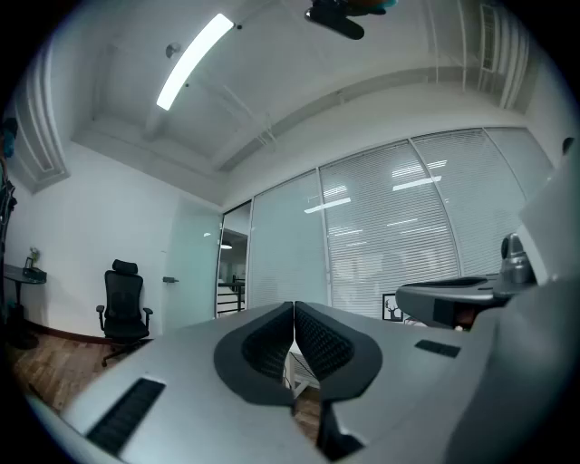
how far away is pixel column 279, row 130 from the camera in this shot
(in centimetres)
204.2cm

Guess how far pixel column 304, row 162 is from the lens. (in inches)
64.5in

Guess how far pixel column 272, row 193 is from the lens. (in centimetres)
183.4cm

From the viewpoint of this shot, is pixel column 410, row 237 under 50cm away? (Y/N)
N

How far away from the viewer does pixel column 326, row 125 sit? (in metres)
1.595m

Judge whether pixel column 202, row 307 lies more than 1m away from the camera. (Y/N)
Y

